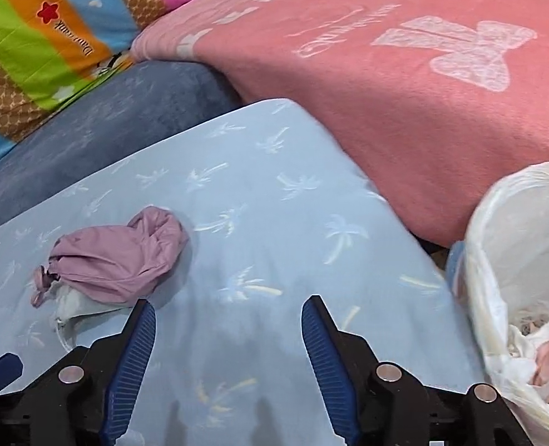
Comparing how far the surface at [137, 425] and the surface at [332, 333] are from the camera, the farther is the surface at [137, 425].
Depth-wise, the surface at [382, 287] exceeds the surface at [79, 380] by 18.6 cm.
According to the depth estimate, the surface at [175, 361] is 25.0 cm from the camera.
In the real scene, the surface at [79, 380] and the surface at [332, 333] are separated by 7.1 cm, point to point.
